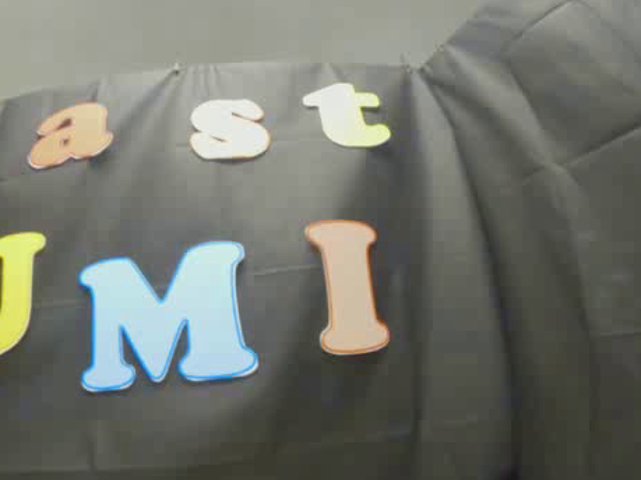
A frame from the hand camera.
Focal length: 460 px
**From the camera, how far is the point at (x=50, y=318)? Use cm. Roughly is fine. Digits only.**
89

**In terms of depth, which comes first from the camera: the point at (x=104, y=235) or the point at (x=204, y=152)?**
point at (x=104, y=235)

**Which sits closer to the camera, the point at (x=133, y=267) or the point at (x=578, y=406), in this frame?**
point at (x=578, y=406)

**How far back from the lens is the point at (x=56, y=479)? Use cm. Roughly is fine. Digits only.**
73

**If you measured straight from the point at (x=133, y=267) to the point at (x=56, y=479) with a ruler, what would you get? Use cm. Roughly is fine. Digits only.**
60

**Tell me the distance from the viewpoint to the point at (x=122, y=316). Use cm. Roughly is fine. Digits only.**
93

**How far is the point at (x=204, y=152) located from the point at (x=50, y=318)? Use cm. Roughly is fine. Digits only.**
62

